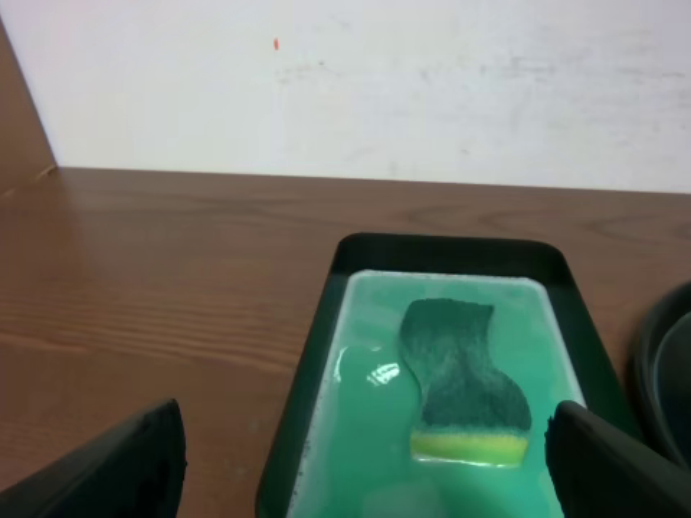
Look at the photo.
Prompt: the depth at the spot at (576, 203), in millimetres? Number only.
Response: 538

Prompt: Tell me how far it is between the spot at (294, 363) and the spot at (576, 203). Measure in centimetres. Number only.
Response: 39.3

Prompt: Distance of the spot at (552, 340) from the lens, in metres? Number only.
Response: 0.339

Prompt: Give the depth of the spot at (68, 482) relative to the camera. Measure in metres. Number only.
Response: 0.063

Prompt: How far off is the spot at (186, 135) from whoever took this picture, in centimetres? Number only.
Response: 63.1

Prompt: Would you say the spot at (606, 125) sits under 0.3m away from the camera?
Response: no

